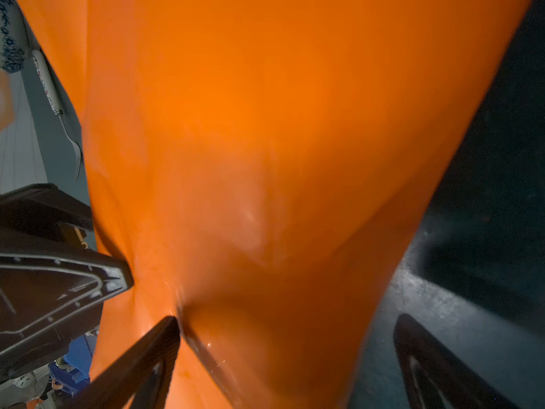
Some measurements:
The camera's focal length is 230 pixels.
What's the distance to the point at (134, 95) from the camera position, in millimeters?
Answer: 77
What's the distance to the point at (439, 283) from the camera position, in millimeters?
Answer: 106
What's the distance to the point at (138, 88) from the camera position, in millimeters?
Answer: 75
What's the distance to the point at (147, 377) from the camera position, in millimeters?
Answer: 74
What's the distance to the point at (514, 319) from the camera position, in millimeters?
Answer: 92
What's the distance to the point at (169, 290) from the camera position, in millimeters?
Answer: 111
